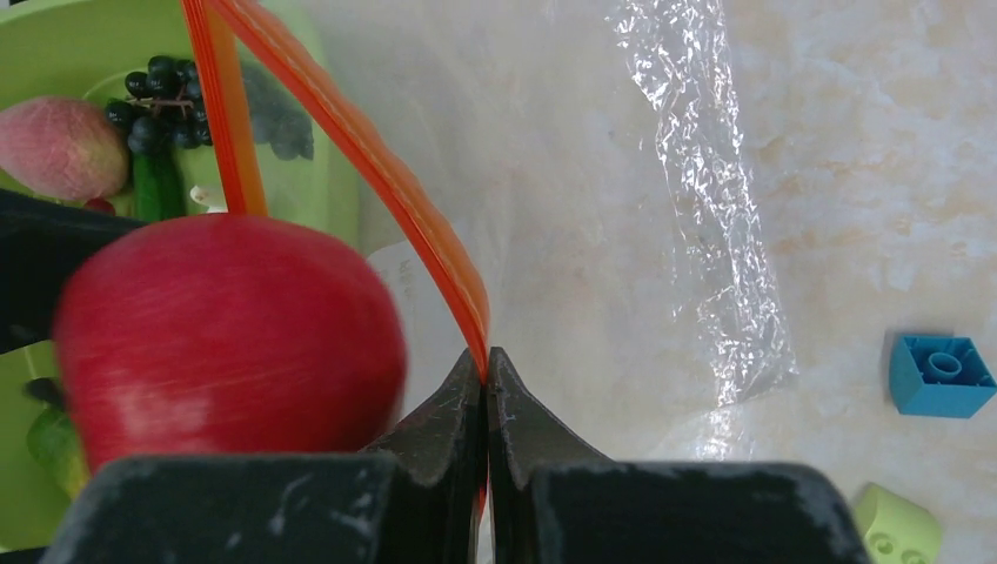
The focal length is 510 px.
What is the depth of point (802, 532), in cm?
3.0
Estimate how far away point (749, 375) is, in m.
0.29
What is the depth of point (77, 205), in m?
0.36
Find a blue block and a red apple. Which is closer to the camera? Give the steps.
Blue block: pixel (943, 387), depth ~ 24.6 cm
Red apple: pixel (229, 346), depth ~ 9.8 cm
Depths: 9.8 < 24.6
Answer: red apple
